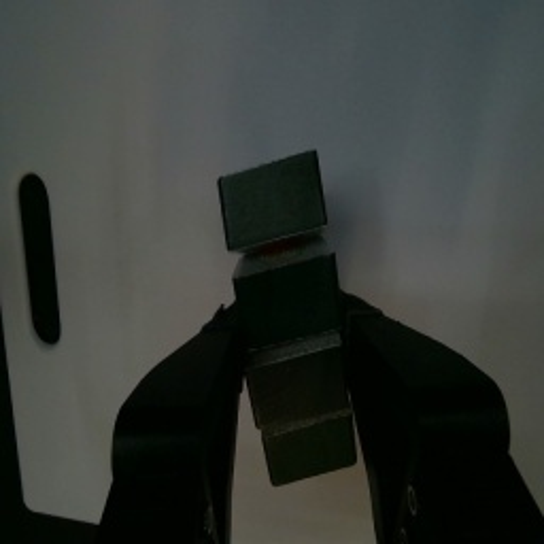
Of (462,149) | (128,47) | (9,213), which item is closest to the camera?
(462,149)

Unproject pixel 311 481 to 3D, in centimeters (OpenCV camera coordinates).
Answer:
(2.2, 9.1, 19.3)

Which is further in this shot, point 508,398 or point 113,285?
point 113,285

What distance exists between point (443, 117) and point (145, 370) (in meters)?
0.195

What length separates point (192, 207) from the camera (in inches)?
7.31

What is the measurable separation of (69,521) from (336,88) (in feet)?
0.898

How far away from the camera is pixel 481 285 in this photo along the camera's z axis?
163mm

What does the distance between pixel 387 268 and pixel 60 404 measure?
218 millimetres

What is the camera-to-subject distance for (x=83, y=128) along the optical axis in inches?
7.56

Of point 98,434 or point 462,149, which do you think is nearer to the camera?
point 462,149

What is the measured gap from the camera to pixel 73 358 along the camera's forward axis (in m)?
0.213

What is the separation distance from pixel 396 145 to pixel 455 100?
1.18 inches

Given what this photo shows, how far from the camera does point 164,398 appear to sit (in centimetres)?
7.6

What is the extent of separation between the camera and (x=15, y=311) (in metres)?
0.217

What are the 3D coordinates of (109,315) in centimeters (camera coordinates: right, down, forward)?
(-10.2, 2.0, 20.4)

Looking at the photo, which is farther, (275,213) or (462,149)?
(462,149)

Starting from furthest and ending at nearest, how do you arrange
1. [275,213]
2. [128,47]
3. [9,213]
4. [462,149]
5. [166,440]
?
[9,213]
[128,47]
[462,149]
[275,213]
[166,440]

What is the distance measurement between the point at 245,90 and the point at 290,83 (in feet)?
0.077

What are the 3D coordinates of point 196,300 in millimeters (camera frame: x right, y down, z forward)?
(-45, 12, 192)

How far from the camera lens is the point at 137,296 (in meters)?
0.199

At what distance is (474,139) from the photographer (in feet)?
0.511

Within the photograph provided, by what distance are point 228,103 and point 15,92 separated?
133 mm

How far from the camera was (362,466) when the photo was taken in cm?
18.6
